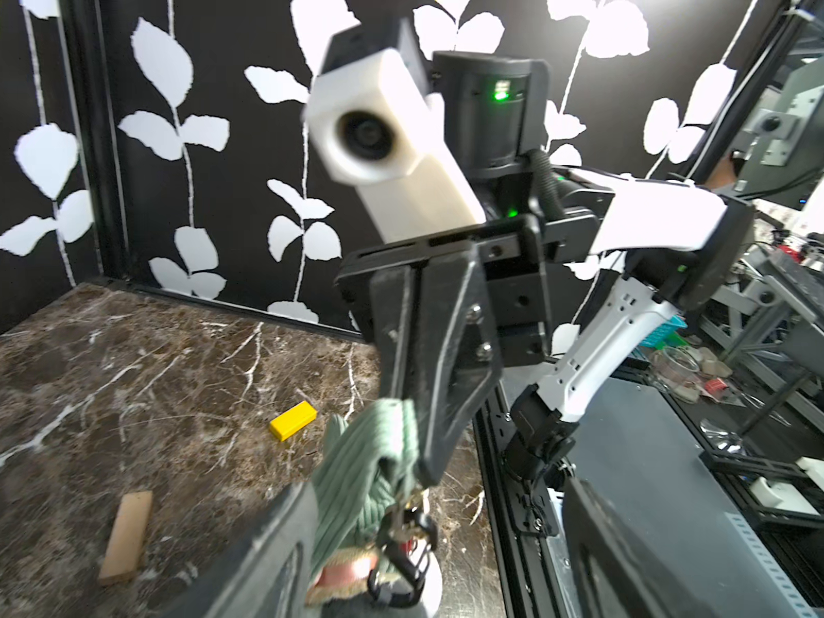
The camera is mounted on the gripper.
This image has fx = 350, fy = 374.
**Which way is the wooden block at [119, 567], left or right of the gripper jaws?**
left

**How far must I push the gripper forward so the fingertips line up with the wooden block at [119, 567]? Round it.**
~12 centimeters

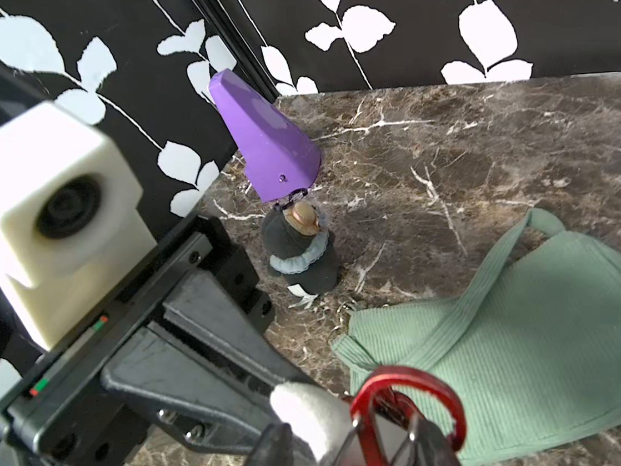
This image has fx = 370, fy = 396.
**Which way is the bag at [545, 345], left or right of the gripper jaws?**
right

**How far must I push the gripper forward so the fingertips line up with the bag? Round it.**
~16 centimeters

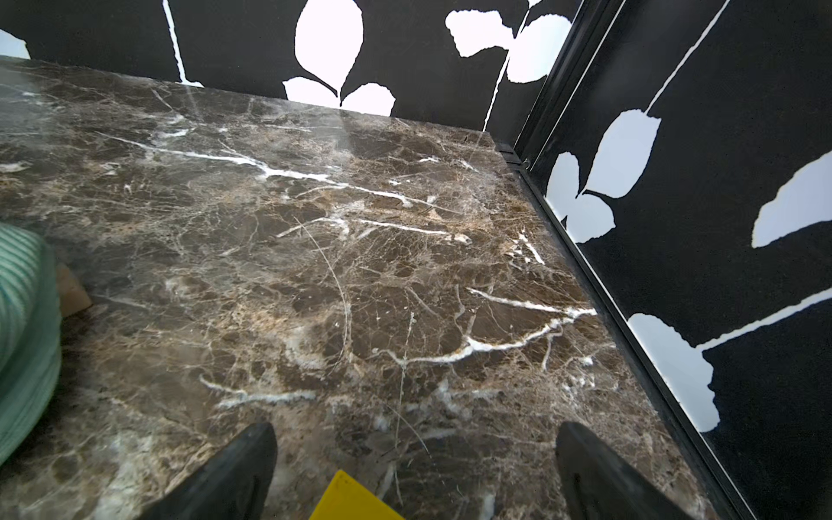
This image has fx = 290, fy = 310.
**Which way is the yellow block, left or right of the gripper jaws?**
left

